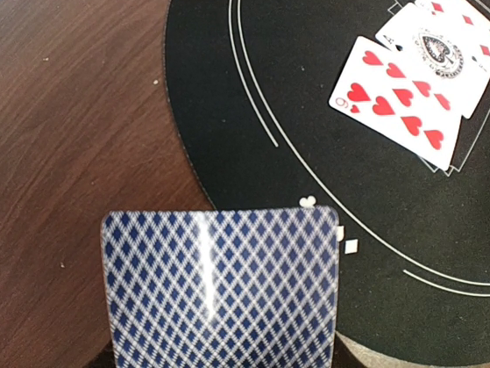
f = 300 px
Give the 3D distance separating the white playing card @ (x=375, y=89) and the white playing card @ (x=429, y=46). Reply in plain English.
I'd say 2.6 in.

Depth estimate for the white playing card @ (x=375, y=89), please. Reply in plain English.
The depth is 6.3 in.

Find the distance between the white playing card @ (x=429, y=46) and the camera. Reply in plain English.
6.4 in, roughly.

